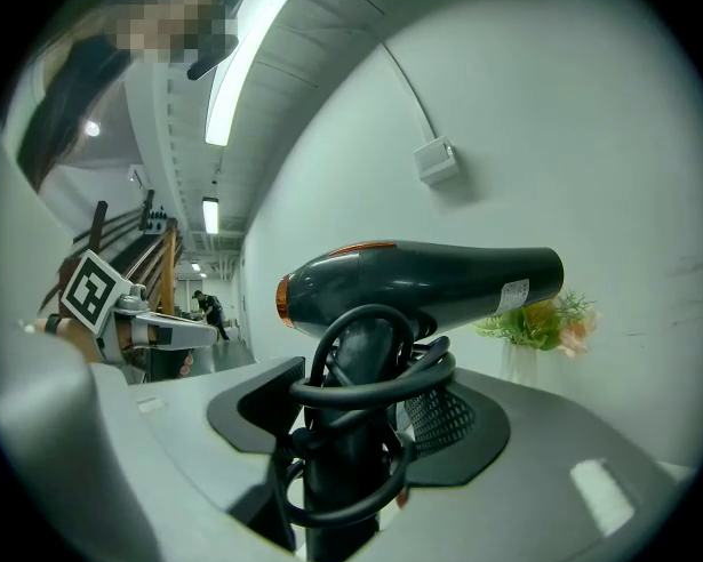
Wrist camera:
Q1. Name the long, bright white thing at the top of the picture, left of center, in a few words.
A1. A ceiling light

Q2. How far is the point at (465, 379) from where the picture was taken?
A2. Depth: 7.1cm.

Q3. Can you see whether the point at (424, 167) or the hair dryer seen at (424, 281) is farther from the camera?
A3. The point at (424, 167), it's more distant.

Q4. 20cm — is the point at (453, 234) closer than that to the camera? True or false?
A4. False.

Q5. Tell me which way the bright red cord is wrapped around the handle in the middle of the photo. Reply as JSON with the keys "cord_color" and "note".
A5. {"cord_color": "black", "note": "The cord is black, not bright red; it is looped around the handle."}

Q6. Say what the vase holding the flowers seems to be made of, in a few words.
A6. Clear glass or plastic

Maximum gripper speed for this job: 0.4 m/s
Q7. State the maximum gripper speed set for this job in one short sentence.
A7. The maximum gripper speed is 0.4 m/s.

